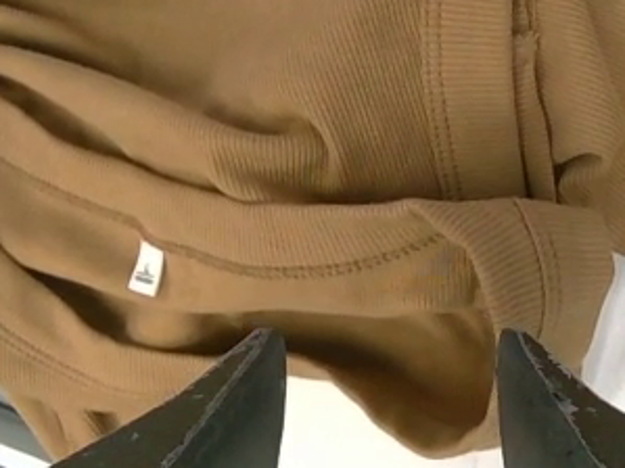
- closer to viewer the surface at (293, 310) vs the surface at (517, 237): the surface at (517, 237)
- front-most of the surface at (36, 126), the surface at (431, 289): the surface at (431, 289)
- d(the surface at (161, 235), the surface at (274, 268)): 42 millimetres
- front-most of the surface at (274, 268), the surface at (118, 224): the surface at (274, 268)
